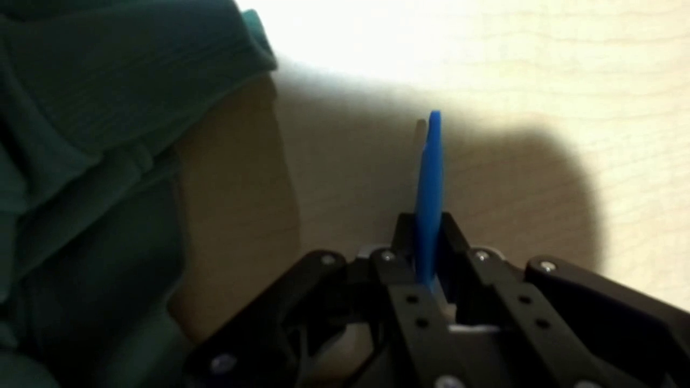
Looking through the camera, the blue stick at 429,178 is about 5.9 in away.
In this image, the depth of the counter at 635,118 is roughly 7.1 in.
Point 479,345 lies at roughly 3.4 in from the camera.
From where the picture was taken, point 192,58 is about 4.0 in away.
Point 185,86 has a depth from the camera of 4.1 in.
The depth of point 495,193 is 6.9 in.
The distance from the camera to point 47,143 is 3.7 in.
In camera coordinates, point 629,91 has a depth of 7.0 in.
